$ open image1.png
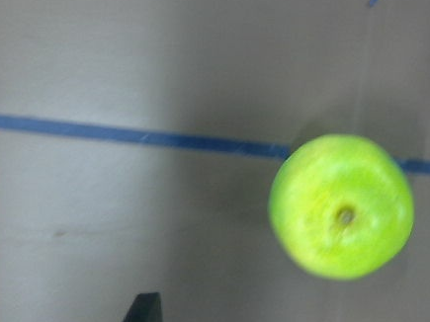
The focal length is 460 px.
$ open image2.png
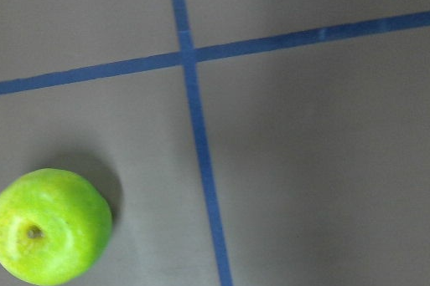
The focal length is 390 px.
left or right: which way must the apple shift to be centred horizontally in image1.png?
left

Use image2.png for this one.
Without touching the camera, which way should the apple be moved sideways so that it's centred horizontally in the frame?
right

